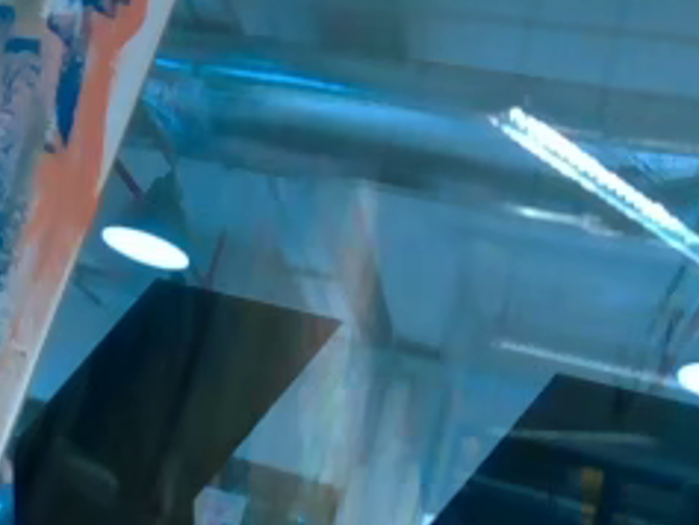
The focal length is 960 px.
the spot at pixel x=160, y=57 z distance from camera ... 109 centimeters
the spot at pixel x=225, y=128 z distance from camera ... 105 centimeters
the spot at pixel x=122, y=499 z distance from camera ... 92 centimeters
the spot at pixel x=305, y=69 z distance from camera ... 107 centimeters
